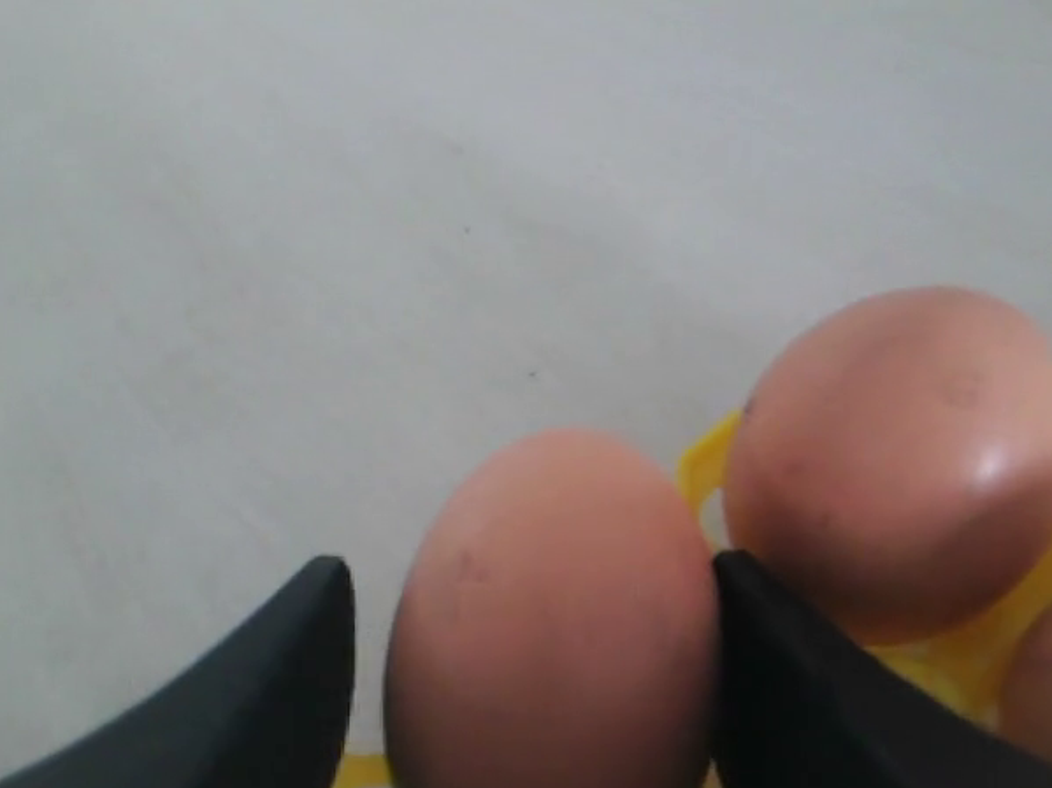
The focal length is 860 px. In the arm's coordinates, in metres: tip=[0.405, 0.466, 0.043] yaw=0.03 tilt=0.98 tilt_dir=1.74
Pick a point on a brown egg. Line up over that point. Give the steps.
Brown egg: at (550, 650)
Spot straight below the gripper: (534, 615)
Error right in the picture ≈ 0.006 m
Error up in the picture ≈ -0.013 m
Picture right, in the arm's axes = (cos(yaw), sin(yaw)) = (cos(0.03), sin(0.03)) = (1.000, 0.030)
Picture up, in the arm's axes = (-sin(yaw), cos(yaw)) = (-0.030, 1.000)
Move = error right × picture right + error up × picture up = 0.006 × (1.000, 0.030) + (-0.013) × (-0.030, 1.000) = (0.006, -0.013) m
New position = tip + move = (0.405, 0.466) + (0.006, -0.013) = (0.411, 0.453) m
Length of the move = √(0.006² + (-0.013)²) = 0.014 m
Lined up to begin with (within 0.02 m)? 0.014 < 0.02, so yes
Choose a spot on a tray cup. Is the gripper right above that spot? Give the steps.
Tray cup: at (963, 659)
Spot straight below the gripper: (534, 615)
Error right in the picture ≈ 0.062 m
Error up in the picture ≈ 0.001 m
Picture right, in the arm's axes = (cos(yaw), sin(yaw)) = (cos(0.03), sin(0.03)) = (1.000, 0.030)
Picture up, in the arm's axes = (-sin(yaw), cos(yaw)) = (-0.030, 1.000)
Move = error right × picture right + error up × picture up = 0.062 × (1.000, 0.030) + 0.001 × (-0.030, 1.000) = (0.062, 0.003) m
New position = tip + move = (0.405, 0.466) + (0.062, 0.003) = (0.467, 0.469) m
Length of the move = √(0.062² + 0.003²) = 0.062 m
Lined up (within 0.02 m)? 0.062 ≥ 0.02, so no
